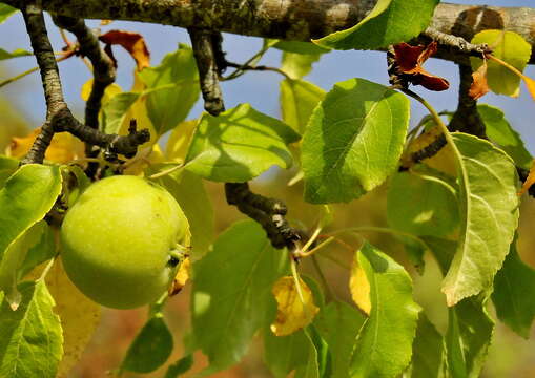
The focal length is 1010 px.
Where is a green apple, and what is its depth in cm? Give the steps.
Location: (123, 242)
Endpoints: (102, 303), (145, 180)
Size in the image = √((145 - 102)² + (303 - 180)²) = 130 px
Physical size ≈ 6.1 cm
Distance from the camera = focal length × physical size / size in the image = 1010 × 6.1 / 130 = 47.4 cm
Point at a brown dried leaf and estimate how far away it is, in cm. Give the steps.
Location: (292, 307)
Endpoints: (291, 333), (292, 277)
Size in the image = √((292 - 291)² + (333 - 277)²) = 56 px
Physical size ≈ 2.9 cm
Distance from the camera = focal length × physical size / size in the image = 1010 × 2.9 / 56 = 52.3 cm
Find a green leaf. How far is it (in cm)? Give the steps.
Location: (482, 217)
Endpoints: (470, 295), (489, 142)
Size in the image = √((489 - 470)² + (295 - 142)²) = 154 px
Physical size ≈ 7.3 cm
Distance from the camera = focal length × physical size / size in the image = 1010 × 7.3 / 154 = 47.9 cm
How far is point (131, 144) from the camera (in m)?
0.482
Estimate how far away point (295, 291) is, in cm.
53.0
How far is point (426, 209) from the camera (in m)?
0.612
